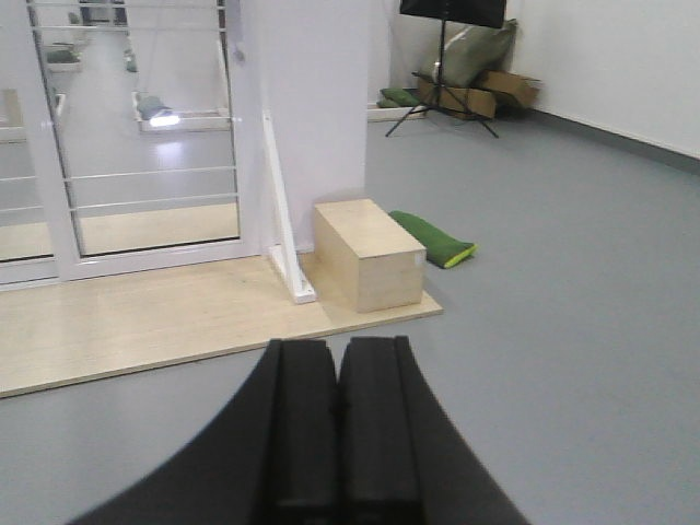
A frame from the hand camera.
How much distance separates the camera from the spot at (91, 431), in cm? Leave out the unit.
127.5

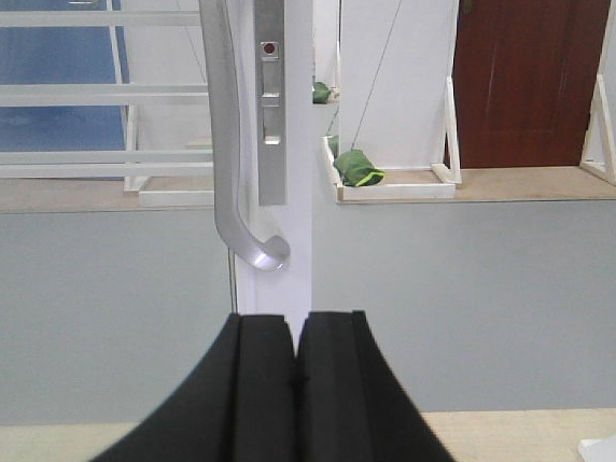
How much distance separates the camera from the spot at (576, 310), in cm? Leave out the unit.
176.5

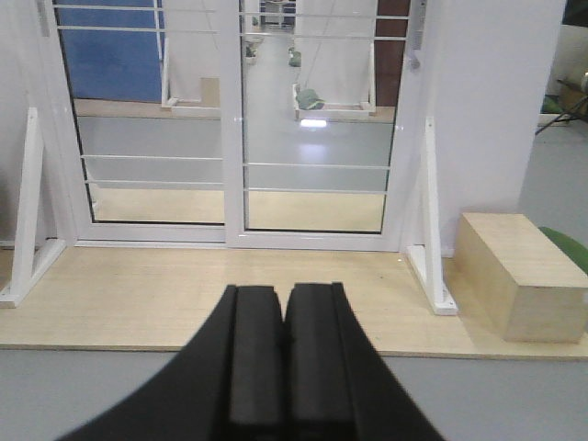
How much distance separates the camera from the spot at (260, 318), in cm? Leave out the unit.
10.6

